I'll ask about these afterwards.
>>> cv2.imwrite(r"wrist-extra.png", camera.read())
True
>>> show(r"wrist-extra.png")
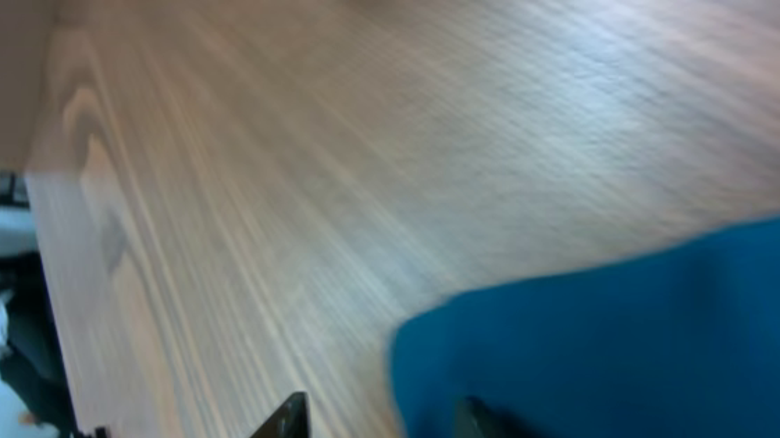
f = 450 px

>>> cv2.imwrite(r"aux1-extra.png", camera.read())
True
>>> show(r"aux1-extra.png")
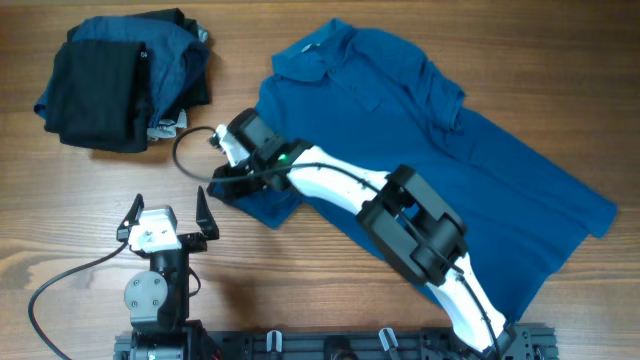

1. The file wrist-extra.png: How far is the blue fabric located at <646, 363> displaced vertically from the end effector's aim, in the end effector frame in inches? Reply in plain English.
Looking through the wrist camera, the vertical separation between the gripper's forward line and the blue fabric located at <646, 363> is 0.6 inches up.
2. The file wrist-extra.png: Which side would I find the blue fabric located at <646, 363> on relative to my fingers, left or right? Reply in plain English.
Relative to the gripper, the blue fabric located at <646, 363> is on the right.
